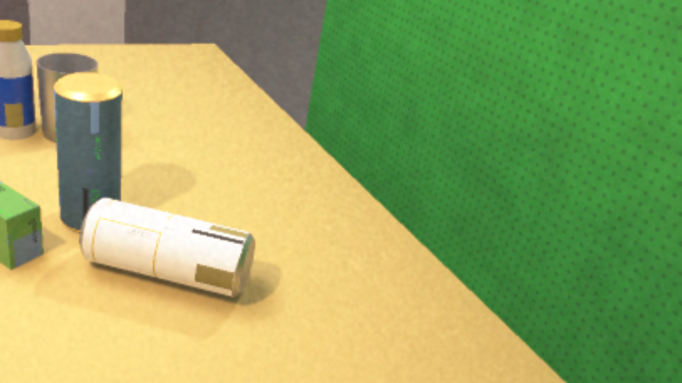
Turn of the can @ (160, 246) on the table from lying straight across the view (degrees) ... 8 deg
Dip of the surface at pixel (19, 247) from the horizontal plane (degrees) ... 90 deg
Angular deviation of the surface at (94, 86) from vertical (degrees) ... 89 deg
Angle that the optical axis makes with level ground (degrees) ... 29 deg
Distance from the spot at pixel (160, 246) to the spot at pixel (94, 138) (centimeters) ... 10.5 centimetres
